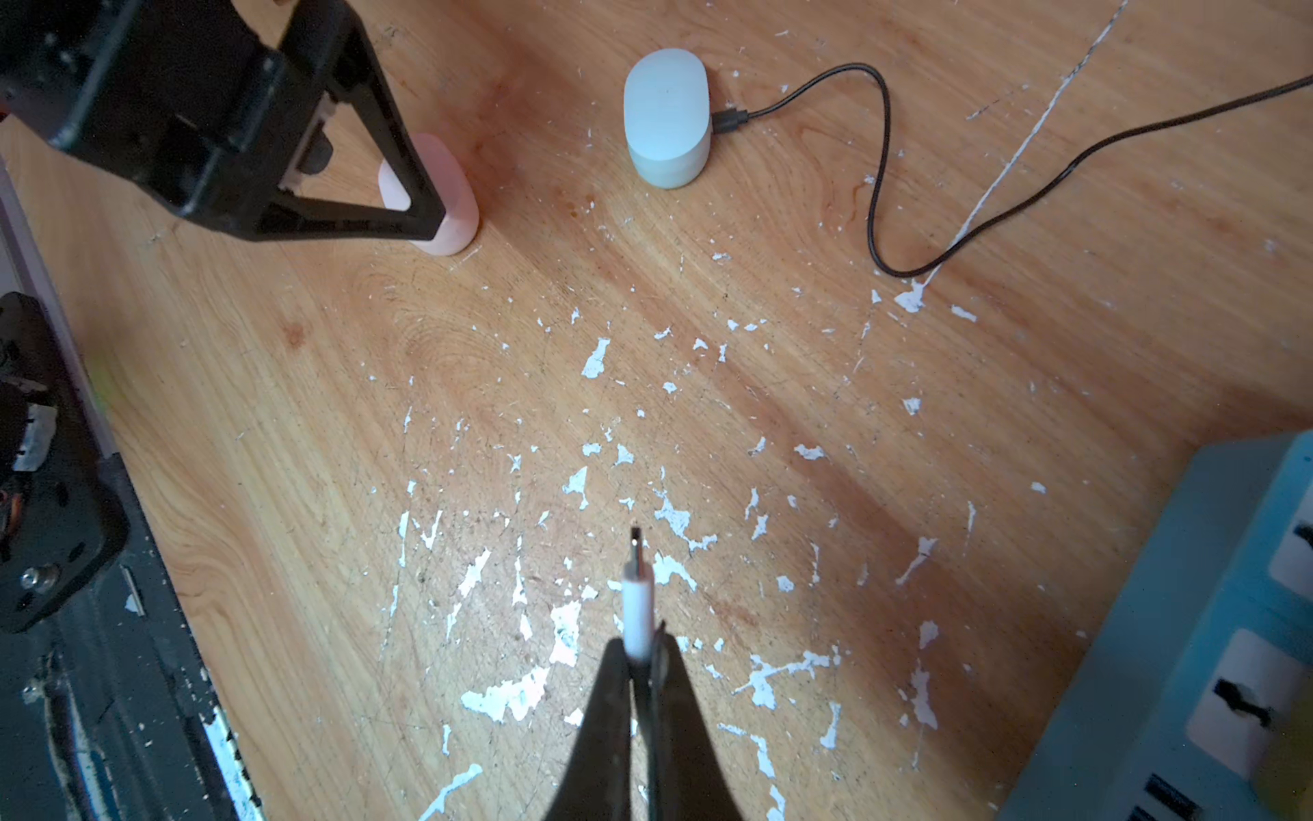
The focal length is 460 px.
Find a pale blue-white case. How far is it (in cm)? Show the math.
Pixel: (668, 118)
Edges: (623, 122), (710, 115)
Apparent span = √((710 - 623)² + (122 - 115)²) = 87 px
True span ≈ 4.0 cm
Depth = focal length · true span / apparent span = 460 · 4.0 / 87 = 21.1 cm
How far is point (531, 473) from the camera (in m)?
0.21
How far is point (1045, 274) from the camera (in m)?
0.19
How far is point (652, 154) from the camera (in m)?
0.21
